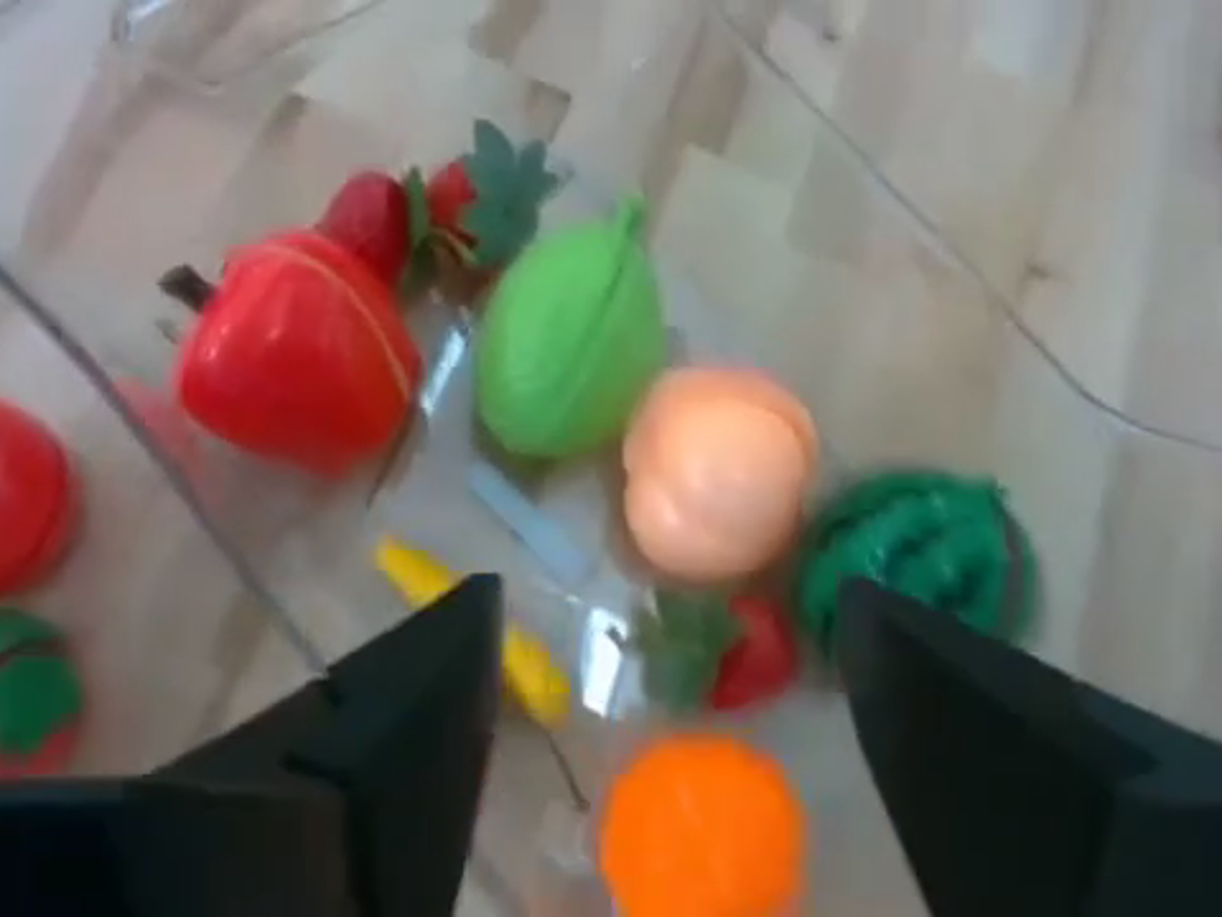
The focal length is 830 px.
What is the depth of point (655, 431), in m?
0.221
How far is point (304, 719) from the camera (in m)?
0.066
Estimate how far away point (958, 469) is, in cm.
27.5
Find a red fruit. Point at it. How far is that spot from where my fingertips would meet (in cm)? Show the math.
Where the fingertips would meet: at (674, 611), depth ≈ 11.0 cm
Red fruit: at (757, 671), depth ≈ 21.5 cm
Ahead = object depth - fingertip depth = 21.5 - 11.0 = 10.5 cm
Right of the fingertips ≈ 3.2 cm
Down from the fingertips ≈ 3.4 cm
Total distance = √(ahead² + right² + down²) = √(10.5² + 3.2² + 3.4²) = 11.5 cm
